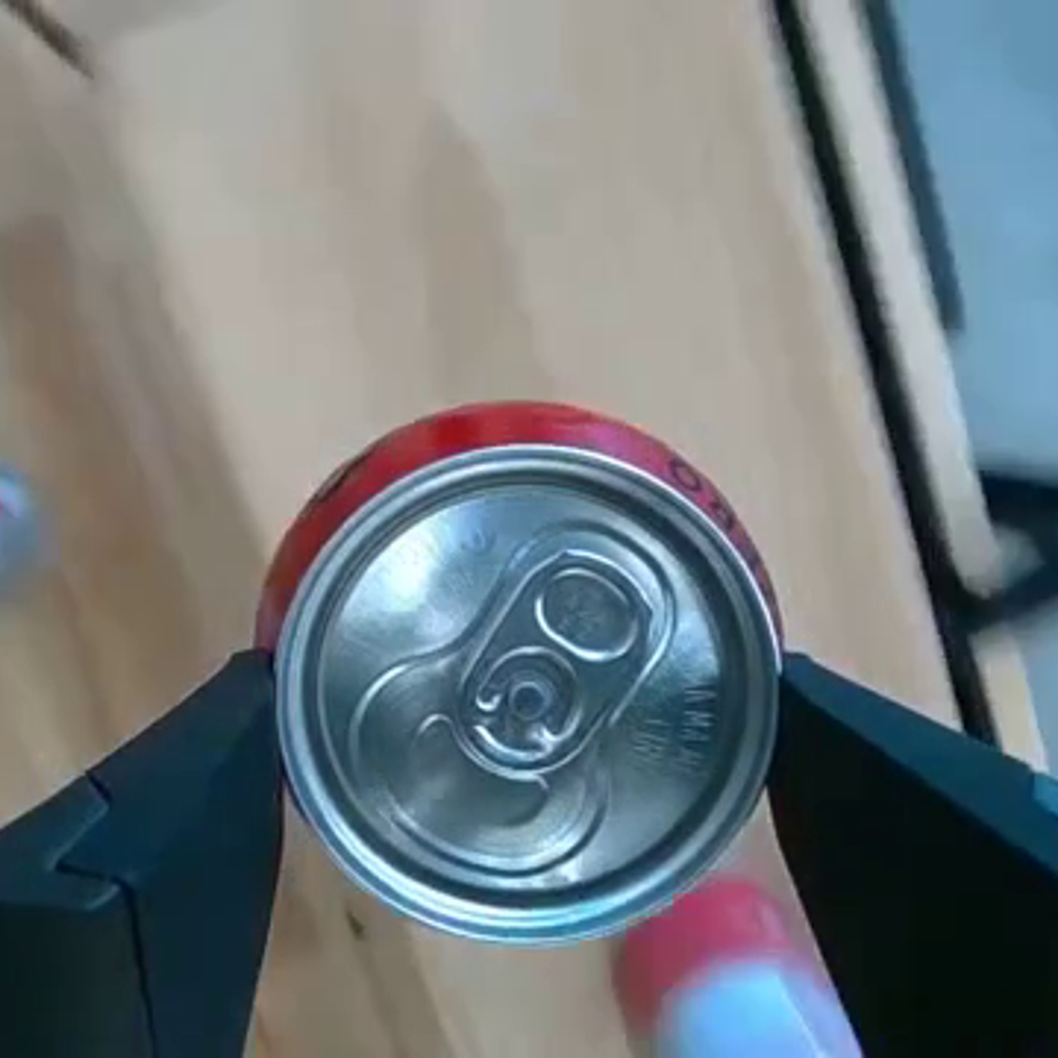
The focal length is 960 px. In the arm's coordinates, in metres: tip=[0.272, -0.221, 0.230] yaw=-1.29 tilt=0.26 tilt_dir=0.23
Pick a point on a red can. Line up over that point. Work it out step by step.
Red can: pixel (524, 697)
Spot straight below the gripper: (547, 693)
Error right in the image: about -0.003 m
Error up in the image: about 0.001 m
Image right, in the arm's axes = (cos(yaw), sin(yaw)) = (cos(-1.29), sin(-1.29)) = (0.277, -0.961)
Image up, in the arm's axes = (-sin(yaw), cos(yaw)) = (0.961, 0.277)
Move = error right * image right + error up * image up = -0.003 * (0.277, -0.961) + 0.001 * (0.961, 0.277) = (0.000, 0.003) m
New position = tip + move = (0.272, -0.221) + (0.000, 0.003) = (0.272, -0.218) m
Length of the move = sqrt(0.000^2 + 0.003^2) = 0.003 m
Lined up already (within 0.02 m)? 0.003 < 0.02, so yes
